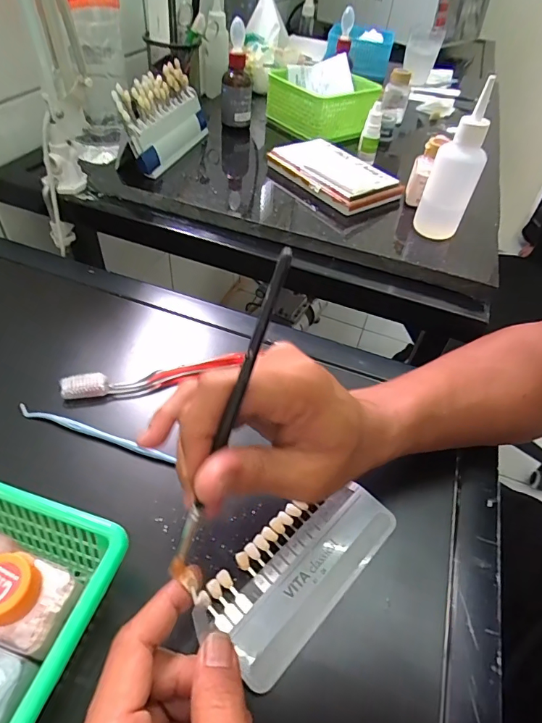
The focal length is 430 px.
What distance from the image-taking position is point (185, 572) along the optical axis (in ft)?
0.765

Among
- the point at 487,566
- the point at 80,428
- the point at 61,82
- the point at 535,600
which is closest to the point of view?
the point at 487,566

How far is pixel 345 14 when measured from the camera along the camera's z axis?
696mm

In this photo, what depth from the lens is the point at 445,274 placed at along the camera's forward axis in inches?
17.07

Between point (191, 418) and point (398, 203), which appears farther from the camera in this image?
point (398, 203)

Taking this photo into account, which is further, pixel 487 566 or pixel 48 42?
pixel 48 42

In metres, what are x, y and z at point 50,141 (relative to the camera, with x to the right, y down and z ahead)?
(-0.247, -0.246, 0.476)

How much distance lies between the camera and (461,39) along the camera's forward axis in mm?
1317

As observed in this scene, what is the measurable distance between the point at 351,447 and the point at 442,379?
0.120m

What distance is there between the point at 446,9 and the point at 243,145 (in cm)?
99.3

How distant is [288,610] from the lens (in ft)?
0.892

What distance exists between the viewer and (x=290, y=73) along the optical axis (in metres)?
0.684

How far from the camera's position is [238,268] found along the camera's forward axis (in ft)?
1.561

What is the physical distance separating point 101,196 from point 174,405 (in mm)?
378

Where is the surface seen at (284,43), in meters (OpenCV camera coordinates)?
(0.026, -0.613, 0.822)

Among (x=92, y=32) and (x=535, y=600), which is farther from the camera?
(x=92, y=32)

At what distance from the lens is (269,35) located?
82.6 cm

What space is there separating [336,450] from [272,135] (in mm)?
616

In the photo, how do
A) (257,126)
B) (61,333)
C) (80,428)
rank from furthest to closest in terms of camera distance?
(257,126) > (61,333) > (80,428)

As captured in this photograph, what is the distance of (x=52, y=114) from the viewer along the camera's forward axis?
462mm

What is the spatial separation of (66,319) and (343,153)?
418mm

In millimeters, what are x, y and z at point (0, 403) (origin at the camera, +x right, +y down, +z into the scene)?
(-359, 55, 566)

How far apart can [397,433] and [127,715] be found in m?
0.199
